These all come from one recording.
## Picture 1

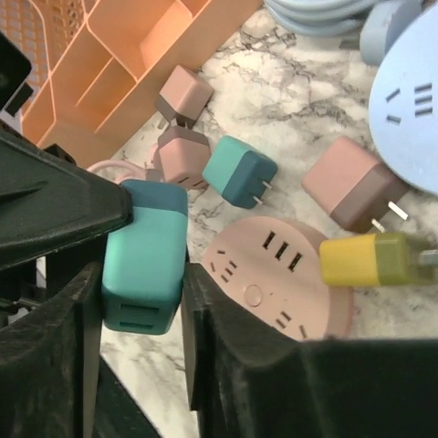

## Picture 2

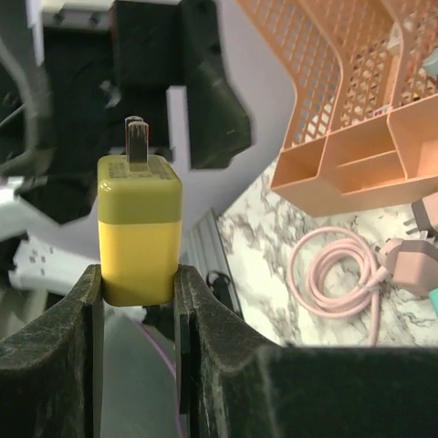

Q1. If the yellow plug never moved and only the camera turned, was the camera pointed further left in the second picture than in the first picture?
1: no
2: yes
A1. 1

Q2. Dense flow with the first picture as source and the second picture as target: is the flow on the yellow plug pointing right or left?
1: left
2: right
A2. 1

